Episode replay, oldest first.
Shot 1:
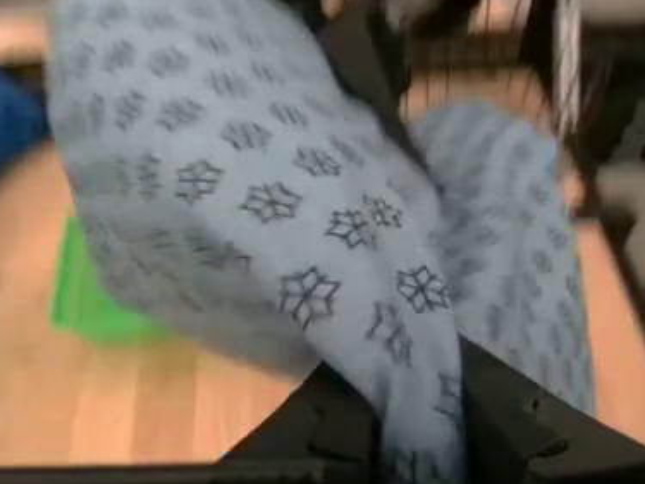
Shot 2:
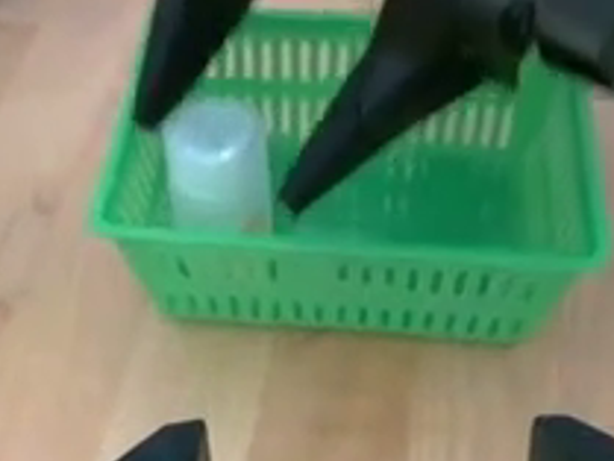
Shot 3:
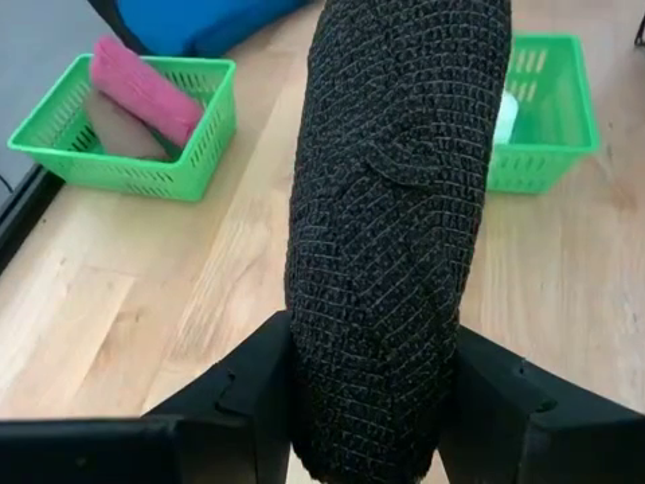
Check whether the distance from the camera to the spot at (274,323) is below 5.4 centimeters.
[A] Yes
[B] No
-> B
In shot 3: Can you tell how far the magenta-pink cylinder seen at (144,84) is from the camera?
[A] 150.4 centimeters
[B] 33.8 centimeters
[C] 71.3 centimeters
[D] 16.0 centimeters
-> B
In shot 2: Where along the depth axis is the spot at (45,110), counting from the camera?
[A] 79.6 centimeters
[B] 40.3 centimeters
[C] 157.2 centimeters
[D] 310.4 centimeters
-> B
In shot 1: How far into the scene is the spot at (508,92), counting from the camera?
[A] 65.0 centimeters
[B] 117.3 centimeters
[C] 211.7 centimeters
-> A
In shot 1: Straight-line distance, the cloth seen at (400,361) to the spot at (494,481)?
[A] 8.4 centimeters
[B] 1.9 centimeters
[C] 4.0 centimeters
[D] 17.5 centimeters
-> B
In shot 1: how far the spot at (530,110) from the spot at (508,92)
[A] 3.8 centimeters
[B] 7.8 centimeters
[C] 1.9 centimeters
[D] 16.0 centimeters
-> A
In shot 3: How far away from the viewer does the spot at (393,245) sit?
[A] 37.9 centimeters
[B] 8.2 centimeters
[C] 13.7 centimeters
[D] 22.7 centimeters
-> B
